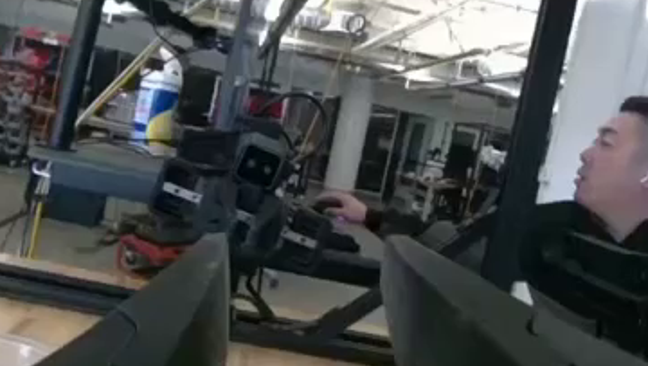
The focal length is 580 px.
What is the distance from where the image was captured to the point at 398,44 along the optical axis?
509.3 cm

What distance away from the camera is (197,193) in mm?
560

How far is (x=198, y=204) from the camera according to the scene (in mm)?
560

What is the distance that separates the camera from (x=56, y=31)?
4704 millimetres

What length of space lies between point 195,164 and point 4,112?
4235mm

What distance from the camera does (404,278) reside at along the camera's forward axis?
9.6 cm

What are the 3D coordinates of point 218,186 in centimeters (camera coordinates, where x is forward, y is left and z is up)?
(55.6, 10.2, -0.3)

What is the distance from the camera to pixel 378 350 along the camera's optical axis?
2.725ft

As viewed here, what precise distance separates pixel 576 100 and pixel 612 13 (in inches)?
20.89

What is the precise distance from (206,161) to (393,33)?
15.547 ft

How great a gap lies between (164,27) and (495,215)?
37.44 inches

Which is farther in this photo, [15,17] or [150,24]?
[15,17]

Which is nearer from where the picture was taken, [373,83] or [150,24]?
[150,24]

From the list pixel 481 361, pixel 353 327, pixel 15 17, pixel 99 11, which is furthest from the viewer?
pixel 15 17

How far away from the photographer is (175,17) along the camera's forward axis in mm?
1382

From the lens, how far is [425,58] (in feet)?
16.922

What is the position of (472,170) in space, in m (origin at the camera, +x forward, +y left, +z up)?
(5.150, -1.245, 0.113)

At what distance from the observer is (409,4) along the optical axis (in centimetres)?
497.9

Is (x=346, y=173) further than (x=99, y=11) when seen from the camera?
Yes

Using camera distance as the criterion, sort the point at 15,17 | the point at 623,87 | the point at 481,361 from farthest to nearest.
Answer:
the point at 15,17, the point at 623,87, the point at 481,361

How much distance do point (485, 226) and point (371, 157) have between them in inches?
169.88

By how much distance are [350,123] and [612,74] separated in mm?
2111

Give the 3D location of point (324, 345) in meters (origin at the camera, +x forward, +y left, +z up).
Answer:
(0.819, 0.001, -0.223)
